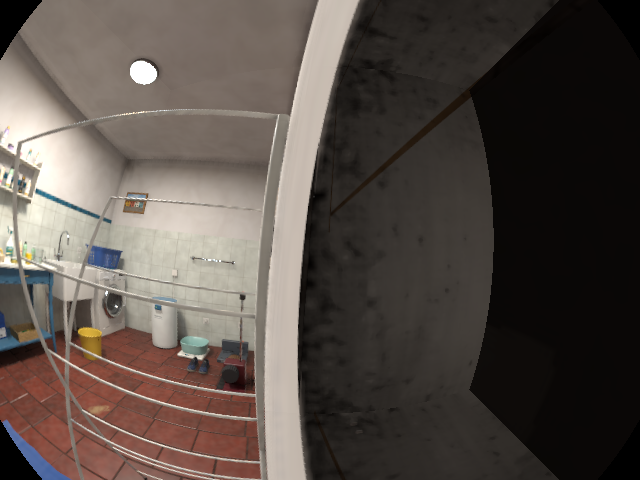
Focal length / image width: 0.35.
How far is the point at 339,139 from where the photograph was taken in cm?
48.3

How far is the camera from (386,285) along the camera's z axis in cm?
22.7

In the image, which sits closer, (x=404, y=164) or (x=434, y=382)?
(x=434, y=382)

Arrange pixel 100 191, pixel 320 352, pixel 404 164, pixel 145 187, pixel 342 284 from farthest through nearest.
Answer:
pixel 145 187 > pixel 100 191 > pixel 320 352 > pixel 342 284 > pixel 404 164

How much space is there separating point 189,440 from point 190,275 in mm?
2180

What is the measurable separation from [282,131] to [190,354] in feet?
8.81

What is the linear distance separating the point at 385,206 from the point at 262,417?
0.41 meters

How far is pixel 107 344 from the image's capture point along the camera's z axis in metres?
1.48

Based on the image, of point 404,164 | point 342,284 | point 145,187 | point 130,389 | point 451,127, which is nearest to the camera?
point 451,127

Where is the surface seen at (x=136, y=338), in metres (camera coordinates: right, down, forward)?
(-2.377, 1.276, 1.962)

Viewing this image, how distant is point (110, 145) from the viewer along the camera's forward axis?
195.9 centimetres

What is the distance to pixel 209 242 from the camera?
2.71 meters

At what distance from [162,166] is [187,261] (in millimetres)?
1548

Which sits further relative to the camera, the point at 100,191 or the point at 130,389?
the point at 100,191

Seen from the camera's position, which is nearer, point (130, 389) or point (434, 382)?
point (434, 382)

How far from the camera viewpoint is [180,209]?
8.733 ft

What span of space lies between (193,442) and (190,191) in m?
2.94

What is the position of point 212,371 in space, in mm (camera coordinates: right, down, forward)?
(-1097, 1342, 1794)

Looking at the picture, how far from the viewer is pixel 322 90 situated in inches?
0.79

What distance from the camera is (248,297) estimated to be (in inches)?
107.48

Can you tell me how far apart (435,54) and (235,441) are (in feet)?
5.65

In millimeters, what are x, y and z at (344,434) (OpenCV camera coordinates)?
(38, 305, 251)

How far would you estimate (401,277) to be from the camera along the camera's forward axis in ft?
0.66
